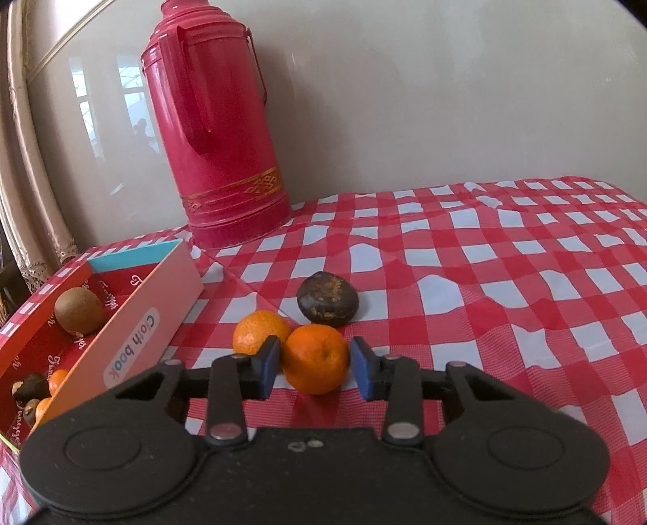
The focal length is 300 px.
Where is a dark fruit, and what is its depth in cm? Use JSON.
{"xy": [326, 298], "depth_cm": 20.1}
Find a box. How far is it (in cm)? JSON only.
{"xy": [146, 288], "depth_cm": 20.4}
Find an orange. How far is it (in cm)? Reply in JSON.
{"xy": [315, 358], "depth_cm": 14.1}
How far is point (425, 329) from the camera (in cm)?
18.4
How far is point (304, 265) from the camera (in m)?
0.29
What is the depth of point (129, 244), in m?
0.49
